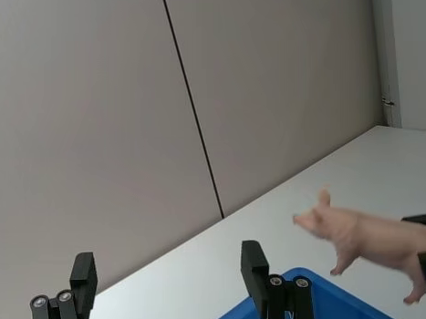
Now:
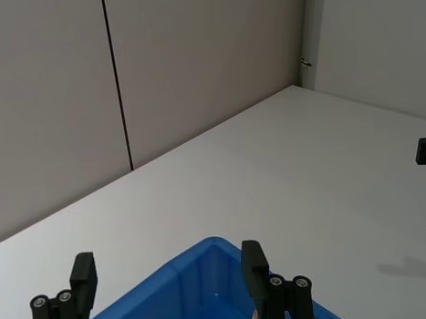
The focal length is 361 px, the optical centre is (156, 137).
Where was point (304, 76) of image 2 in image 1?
[388, 115]
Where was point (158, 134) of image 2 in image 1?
[244, 183]
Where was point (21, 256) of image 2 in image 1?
[133, 294]
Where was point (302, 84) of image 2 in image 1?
[388, 123]
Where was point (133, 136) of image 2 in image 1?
[221, 186]
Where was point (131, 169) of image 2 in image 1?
[222, 217]
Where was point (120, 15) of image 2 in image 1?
[200, 85]
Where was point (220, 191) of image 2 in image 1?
[308, 232]
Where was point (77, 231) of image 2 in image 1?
[177, 272]
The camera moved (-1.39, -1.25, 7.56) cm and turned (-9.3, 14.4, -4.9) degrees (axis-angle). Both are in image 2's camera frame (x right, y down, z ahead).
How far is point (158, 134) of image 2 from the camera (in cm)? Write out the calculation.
Same point in image 1: (244, 183)
Lens distortion: small
With the camera's turn undone = (244, 183) rotated by (9.3, -14.4, 4.9) degrees = (150, 127)
Parallax in x = 150 - 158 = -8 px, too small to triangulate
Estimated depth ≈ 57.1 cm
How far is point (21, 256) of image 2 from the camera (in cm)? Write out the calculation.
Same point in image 1: (133, 294)
Lens distortion: small
With the camera's turn undone = (133, 294) rotated by (9.3, -14.4, 4.9) degrees = (31, 228)
Parallax in y = 228 - 256 = -28 px
Pixels from centre = 228 - 137 = 91 px
Depth = (focal length * move down - pixels from centre * move ahead) / parallax = (361 * (-1.25) - 91 * 7.56) / (-28) = (-451.25 - 687.96) / (-28) = -1139.21 / (-28) = 40.7 cm
